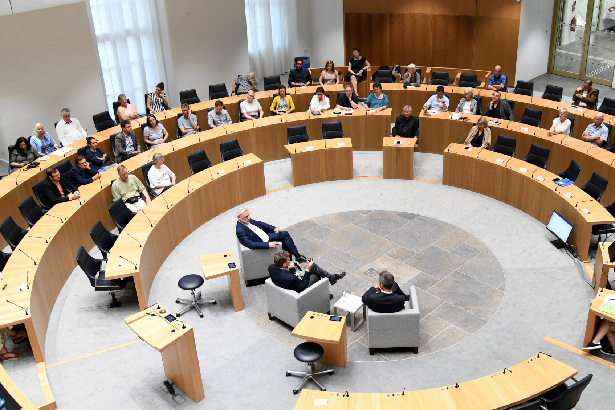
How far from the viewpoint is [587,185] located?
9.58m

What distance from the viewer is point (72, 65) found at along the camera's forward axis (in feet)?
44.8

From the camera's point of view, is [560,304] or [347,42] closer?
[560,304]

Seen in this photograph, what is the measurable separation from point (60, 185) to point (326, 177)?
180 inches

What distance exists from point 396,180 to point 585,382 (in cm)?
639

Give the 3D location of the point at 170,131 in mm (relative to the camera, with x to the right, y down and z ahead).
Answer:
(-2724, -1483, 12594)

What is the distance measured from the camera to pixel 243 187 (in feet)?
36.2

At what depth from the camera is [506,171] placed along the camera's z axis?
10.4 m

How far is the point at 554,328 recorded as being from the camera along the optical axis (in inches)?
299

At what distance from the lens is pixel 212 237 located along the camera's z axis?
1011 centimetres

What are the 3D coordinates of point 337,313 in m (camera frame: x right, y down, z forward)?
(0.40, 1.41, 8.05)

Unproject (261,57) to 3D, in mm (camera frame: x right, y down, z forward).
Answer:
(-1316, -4273, 17927)

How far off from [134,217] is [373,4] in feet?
34.8

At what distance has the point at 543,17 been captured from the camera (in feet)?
53.5

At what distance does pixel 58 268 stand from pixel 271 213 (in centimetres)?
347

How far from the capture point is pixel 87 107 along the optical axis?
14.1 metres

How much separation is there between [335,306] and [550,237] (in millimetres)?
4011

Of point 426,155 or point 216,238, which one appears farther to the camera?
point 426,155

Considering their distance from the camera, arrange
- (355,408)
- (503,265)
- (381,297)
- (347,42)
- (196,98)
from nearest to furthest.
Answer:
(355,408)
(381,297)
(503,265)
(196,98)
(347,42)

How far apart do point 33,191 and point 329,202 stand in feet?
15.6

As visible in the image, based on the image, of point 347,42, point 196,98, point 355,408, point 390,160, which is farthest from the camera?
point 347,42

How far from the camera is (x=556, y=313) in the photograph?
7.86 metres

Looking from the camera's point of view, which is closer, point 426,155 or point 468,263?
point 468,263
